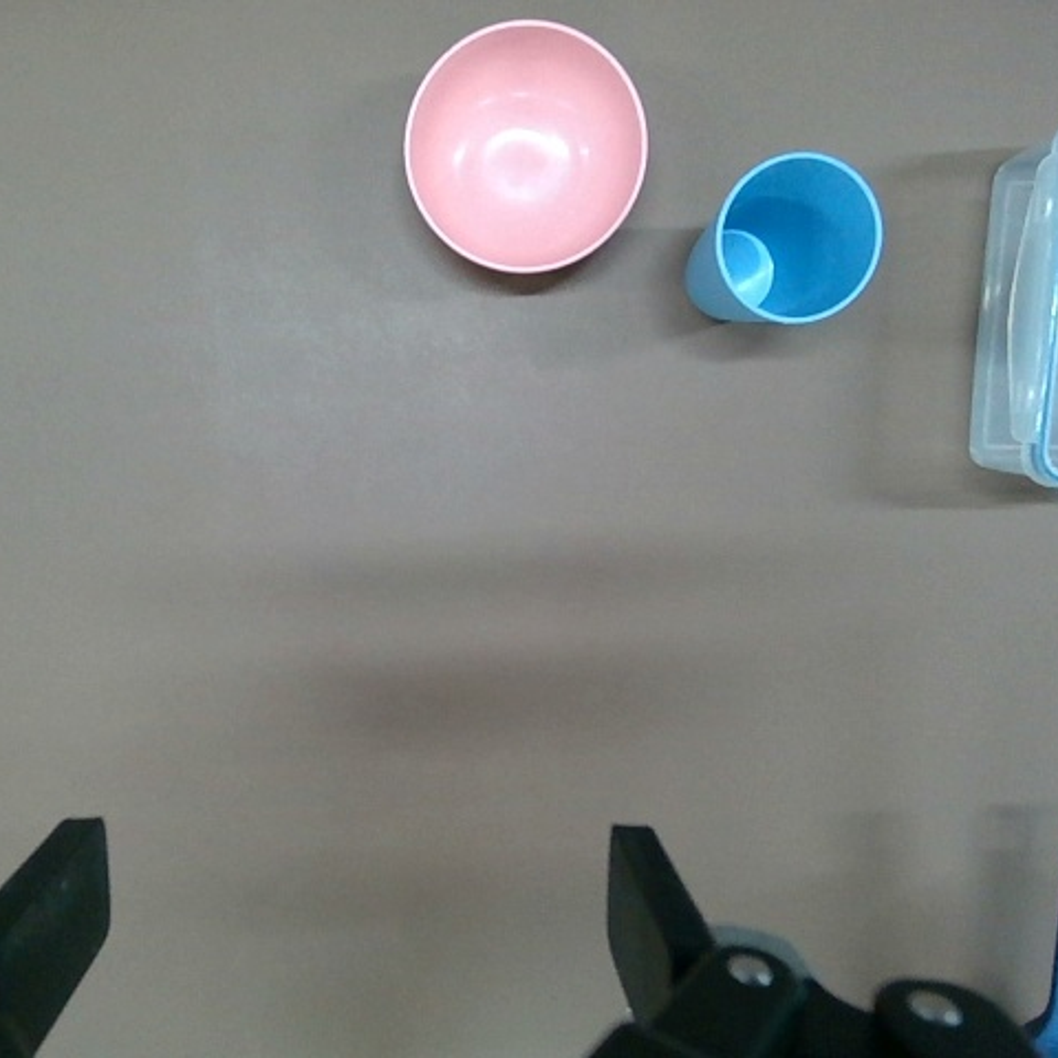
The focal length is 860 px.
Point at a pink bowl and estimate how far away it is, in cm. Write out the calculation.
Pixel: (527, 122)
Edges: (406, 146), (646, 146)
Apparent size = 646 − 406 = 240 px
True size ≈ 13.6 cm
Distance = focal length × true size / apparent size = 860 × 13.6 / 240 = 48.7 cm
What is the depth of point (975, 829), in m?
0.573
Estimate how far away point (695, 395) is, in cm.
54.2
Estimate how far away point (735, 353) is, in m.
0.538
